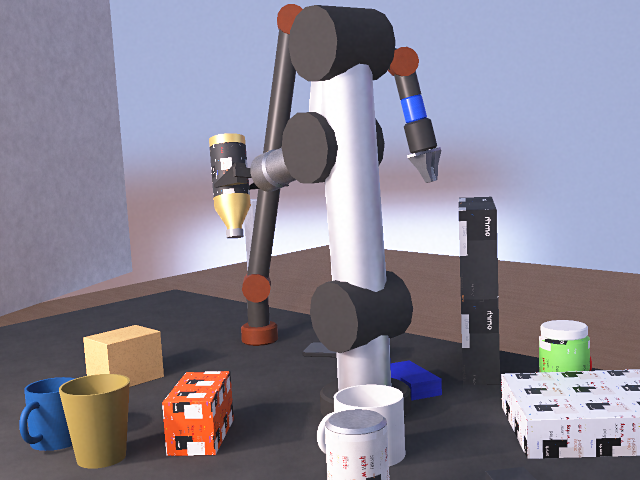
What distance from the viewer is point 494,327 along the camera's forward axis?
130.9 centimetres

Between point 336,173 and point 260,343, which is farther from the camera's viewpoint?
point 260,343

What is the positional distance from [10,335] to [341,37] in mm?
1124

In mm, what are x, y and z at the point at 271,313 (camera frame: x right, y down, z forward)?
(-113, 171, 1900)

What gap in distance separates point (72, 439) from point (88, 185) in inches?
210.06

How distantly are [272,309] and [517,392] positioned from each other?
899 mm

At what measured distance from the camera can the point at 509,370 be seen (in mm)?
1393

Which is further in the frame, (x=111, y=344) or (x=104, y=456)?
(x=111, y=344)

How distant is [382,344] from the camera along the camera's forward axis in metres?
1.190

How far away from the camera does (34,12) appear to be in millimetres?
5605

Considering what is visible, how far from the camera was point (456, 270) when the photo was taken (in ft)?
19.906

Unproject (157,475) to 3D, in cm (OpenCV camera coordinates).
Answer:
(-20.7, 30.0, 104.3)

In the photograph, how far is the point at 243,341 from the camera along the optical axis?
5.388 ft

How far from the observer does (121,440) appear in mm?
1088

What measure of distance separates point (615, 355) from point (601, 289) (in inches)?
57.65

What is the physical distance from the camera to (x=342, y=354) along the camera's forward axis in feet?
3.930

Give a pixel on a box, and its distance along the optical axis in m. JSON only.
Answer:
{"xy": [479, 291], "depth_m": 1.304}

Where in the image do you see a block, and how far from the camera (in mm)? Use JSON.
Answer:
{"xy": [417, 379], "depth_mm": 1286}
